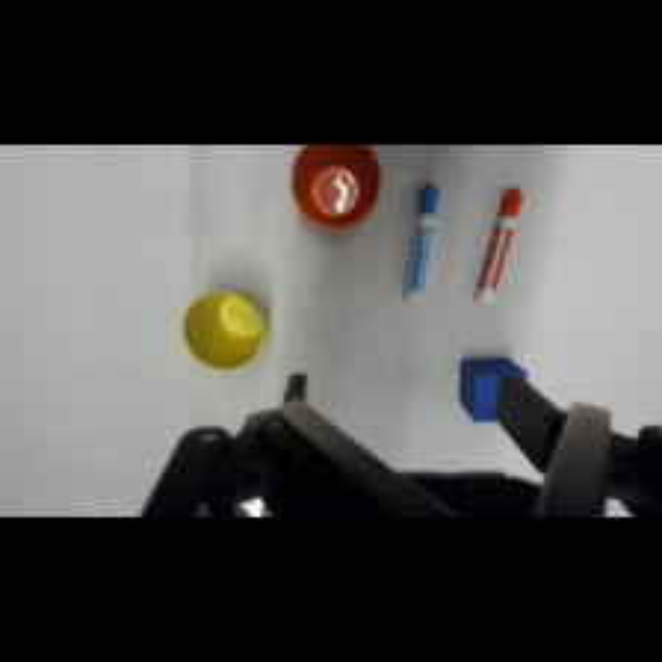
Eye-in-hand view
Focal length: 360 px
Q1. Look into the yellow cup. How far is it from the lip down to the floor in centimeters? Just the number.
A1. 7.2

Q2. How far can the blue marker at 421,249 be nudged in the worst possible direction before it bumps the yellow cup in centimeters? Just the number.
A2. 15.4

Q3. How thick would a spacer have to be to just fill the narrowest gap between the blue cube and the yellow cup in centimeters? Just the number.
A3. 22.2

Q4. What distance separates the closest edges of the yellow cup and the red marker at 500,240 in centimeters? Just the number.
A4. 22.9

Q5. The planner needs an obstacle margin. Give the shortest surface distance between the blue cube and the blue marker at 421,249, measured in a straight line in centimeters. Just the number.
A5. 8.9

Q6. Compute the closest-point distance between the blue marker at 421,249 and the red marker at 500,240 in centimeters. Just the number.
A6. 5.8

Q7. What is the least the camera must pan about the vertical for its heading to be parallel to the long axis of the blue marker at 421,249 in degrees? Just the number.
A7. 1

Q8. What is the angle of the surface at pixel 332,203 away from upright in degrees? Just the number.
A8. 88

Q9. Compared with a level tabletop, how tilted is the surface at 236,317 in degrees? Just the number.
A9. 1

